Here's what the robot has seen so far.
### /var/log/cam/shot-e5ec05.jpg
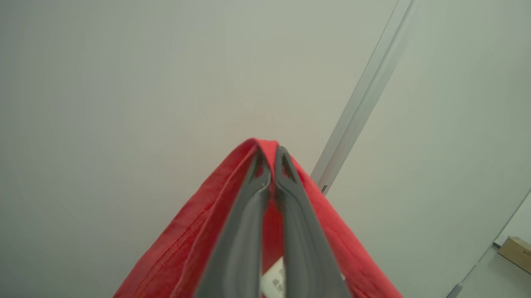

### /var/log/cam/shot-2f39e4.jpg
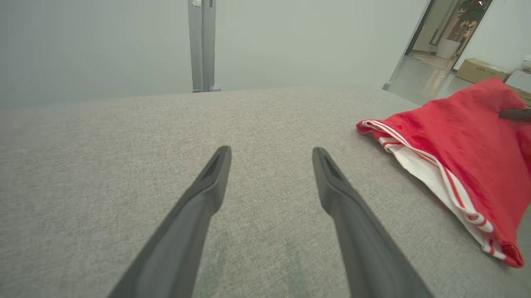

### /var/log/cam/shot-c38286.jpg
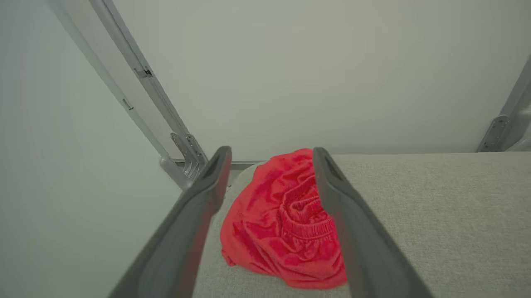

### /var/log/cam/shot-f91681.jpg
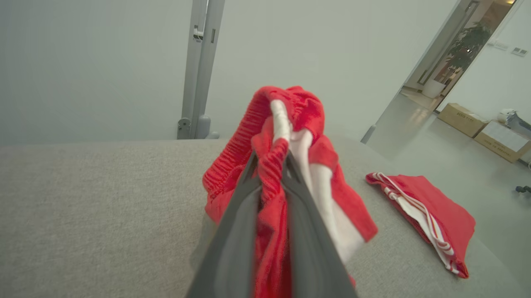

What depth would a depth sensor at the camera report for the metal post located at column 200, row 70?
22.1 inches.
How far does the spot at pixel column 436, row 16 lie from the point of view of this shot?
33.6 inches.
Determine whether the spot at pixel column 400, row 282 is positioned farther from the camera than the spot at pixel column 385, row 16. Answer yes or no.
No.
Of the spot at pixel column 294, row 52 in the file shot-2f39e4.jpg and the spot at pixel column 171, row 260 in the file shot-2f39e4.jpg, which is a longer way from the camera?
The spot at pixel column 294, row 52 in the file shot-2f39e4.jpg.
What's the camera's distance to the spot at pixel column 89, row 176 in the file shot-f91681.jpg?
9.2 inches.
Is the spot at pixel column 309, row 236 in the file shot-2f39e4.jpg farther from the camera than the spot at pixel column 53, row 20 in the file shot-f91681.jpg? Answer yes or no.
No.
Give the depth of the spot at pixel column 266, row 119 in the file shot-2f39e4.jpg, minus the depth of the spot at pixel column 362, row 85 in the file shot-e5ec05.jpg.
-4.7 inches.
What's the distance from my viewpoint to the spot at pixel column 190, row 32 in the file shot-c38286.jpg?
20.6 inches.
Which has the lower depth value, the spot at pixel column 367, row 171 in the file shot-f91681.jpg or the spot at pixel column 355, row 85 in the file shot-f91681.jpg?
The spot at pixel column 367, row 171 in the file shot-f91681.jpg.
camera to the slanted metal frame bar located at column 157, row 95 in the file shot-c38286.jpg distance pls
26.1 inches.
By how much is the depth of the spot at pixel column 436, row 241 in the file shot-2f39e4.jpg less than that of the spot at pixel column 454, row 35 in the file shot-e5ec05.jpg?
10.2 inches.
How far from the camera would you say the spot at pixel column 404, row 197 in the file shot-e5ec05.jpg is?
21.6 inches.
